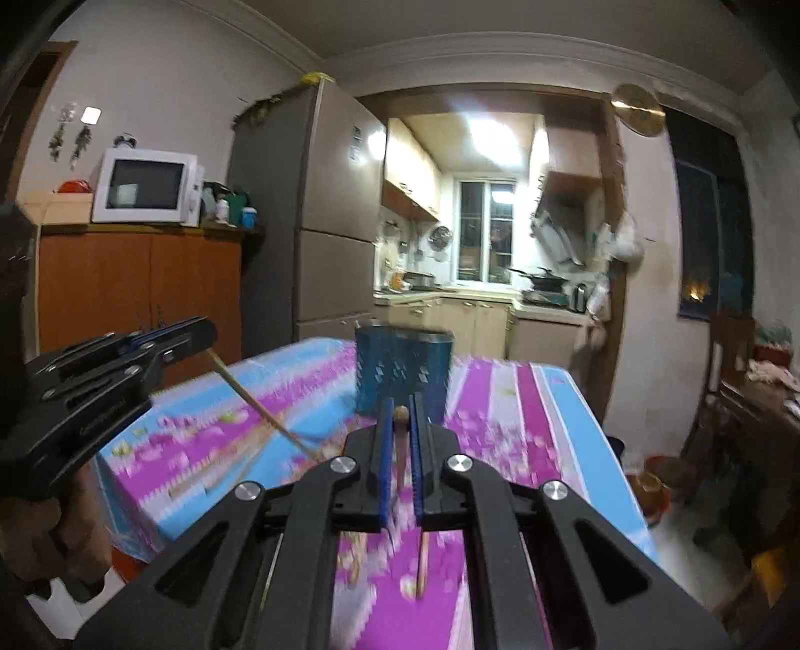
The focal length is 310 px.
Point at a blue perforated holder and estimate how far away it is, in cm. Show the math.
Pixel: (398, 362)
Edge pixels: (356, 366), (448, 377)
Apparent size = √((448 - 356)² + (377 - 366)²) = 93 px
Actual size ≈ 13.6 cm
Distance from the camera = focal length · actual size / apparent size = 310 · 13.6 / 93 = 45.3 cm
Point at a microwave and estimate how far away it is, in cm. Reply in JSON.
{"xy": [173, 177], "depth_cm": 68.5}
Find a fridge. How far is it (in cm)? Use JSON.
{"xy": [309, 165], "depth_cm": 99.8}
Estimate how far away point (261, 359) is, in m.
0.71
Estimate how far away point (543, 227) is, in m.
2.56
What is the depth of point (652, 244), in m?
1.13
